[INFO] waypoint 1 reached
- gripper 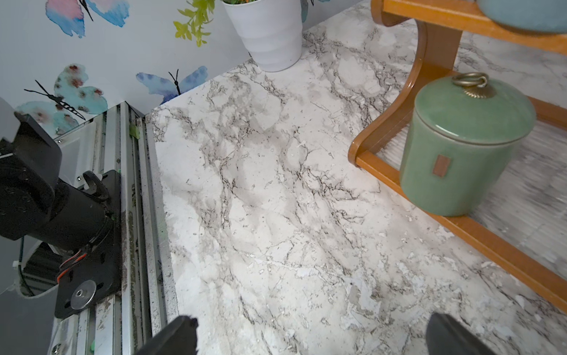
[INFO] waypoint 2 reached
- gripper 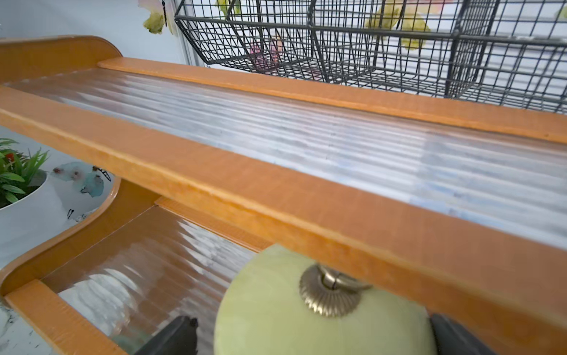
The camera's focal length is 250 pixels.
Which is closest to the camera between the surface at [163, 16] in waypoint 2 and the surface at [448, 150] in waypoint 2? The surface at [448, 150] in waypoint 2.
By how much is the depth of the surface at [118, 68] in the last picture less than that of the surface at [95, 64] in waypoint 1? 29.7 centimetres.
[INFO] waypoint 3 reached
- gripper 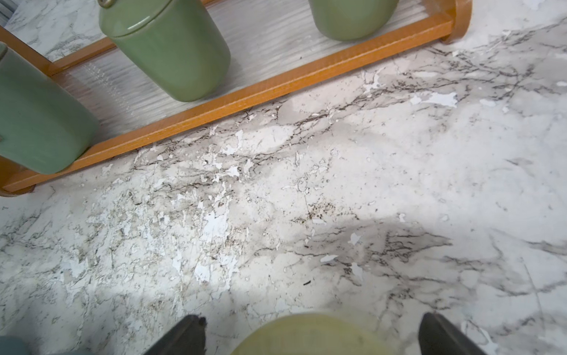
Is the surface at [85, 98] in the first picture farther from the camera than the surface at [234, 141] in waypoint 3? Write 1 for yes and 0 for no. 1
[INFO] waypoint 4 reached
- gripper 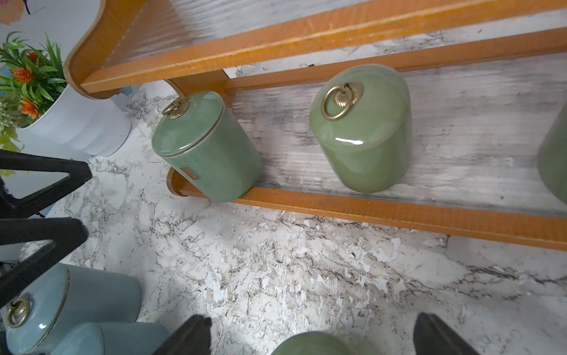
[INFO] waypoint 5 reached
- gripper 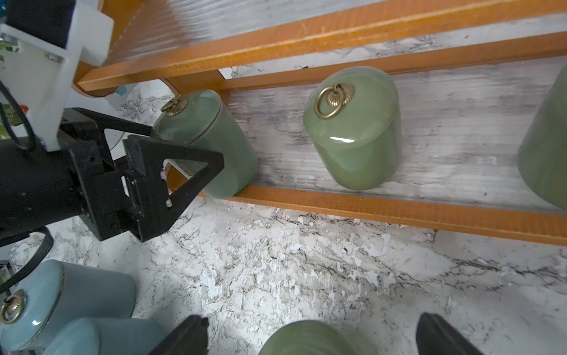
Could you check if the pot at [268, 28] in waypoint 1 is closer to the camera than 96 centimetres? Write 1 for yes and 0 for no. 1
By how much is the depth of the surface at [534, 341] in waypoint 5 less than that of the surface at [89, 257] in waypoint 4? 26.2 centimetres.
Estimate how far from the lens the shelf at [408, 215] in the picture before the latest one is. 19.3 centimetres.
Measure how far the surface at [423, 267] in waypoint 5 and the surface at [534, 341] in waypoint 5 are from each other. 7.8 centimetres.
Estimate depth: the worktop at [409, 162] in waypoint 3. 17.2 centimetres.
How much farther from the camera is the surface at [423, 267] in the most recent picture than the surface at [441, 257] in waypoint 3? 5.3 centimetres.
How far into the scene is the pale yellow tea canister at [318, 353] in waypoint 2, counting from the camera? 6.9 centimetres.
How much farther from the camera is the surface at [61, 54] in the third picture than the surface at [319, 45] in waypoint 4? 31.3 centimetres.
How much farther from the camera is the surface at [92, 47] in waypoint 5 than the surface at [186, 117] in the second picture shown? 4.1 centimetres.
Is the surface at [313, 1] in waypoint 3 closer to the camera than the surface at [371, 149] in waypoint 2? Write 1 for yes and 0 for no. 0
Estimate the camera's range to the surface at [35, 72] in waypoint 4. 43.2 centimetres.
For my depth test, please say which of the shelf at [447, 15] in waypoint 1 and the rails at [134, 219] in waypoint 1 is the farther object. The rails.
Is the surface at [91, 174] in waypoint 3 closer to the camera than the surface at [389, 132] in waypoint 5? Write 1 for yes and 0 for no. 0
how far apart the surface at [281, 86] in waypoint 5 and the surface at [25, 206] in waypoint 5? 29.2 centimetres.
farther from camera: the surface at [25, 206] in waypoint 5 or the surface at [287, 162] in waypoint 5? The surface at [287, 162] in waypoint 5.
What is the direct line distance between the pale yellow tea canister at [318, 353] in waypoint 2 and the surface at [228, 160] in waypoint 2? 5.9 centimetres.
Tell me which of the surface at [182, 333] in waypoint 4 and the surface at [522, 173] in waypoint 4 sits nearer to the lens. The surface at [182, 333] in waypoint 4.
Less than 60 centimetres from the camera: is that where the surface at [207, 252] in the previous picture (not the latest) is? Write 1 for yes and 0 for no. 1
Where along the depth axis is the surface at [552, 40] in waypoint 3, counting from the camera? 16.7 centimetres.
